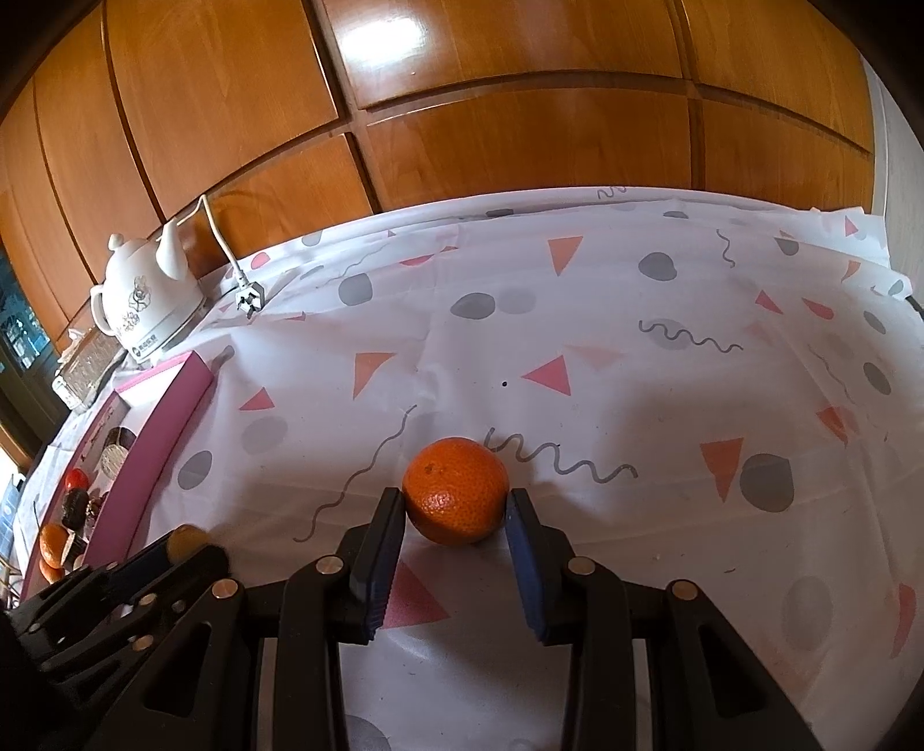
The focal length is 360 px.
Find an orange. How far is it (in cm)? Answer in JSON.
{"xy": [457, 486], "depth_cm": 11.2}
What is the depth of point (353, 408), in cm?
18.9
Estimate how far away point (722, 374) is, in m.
0.148
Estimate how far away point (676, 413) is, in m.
0.141
